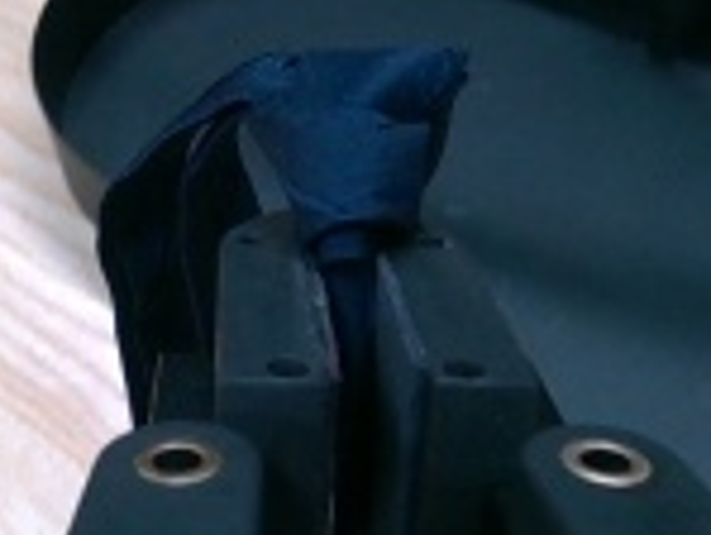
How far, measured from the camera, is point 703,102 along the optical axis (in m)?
0.29

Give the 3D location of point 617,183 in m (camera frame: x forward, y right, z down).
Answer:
(0.268, 0.065, -0.021)

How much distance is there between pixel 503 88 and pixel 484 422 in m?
0.23

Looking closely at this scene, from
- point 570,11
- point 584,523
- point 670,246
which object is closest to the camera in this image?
point 584,523

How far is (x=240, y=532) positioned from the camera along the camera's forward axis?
65 mm

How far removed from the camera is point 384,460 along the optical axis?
0.287ft

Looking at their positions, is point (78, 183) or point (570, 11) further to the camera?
point (570, 11)

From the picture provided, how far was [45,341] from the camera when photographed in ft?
0.80

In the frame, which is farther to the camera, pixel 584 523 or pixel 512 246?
pixel 512 246

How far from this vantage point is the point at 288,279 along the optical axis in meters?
0.10

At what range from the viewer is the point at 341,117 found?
104mm

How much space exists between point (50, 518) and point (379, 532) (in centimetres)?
14.5

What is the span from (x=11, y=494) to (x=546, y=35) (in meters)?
0.20

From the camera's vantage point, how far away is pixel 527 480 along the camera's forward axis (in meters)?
0.07

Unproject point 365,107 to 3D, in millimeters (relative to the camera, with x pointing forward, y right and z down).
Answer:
(104, 1, -16)

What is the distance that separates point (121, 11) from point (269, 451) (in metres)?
0.27

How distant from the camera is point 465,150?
0.911 feet

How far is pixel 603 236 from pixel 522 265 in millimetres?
22

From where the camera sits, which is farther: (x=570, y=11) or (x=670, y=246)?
(x=570, y=11)

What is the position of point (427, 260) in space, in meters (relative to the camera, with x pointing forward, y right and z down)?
(0.098, 0.006, -0.001)

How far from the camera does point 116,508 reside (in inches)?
2.63

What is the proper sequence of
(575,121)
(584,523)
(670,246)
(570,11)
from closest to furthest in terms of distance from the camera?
(584,523) < (670,246) < (575,121) < (570,11)
